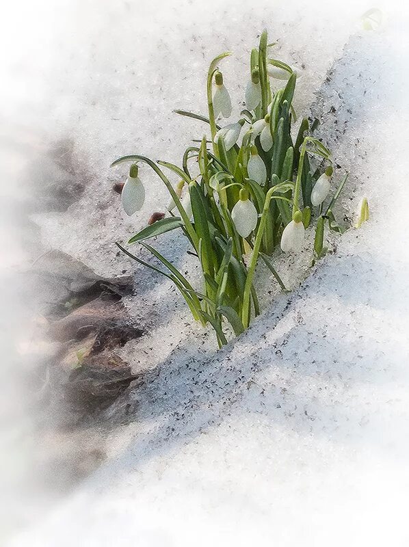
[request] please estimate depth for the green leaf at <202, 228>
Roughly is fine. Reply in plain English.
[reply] Measured from the camera, the green leaf at <202, 228> is 42 centimetres away.
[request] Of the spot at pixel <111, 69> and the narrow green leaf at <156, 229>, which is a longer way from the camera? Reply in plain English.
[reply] Of the two, the spot at pixel <111, 69> and the narrow green leaf at <156, 229>, the farther is the spot at pixel <111, 69>.
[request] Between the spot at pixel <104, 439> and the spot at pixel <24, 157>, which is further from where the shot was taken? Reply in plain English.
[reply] In this photo, of the spot at pixel <24, 157> and the spot at pixel <104, 439>, the more distant one is the spot at pixel <24, 157>.
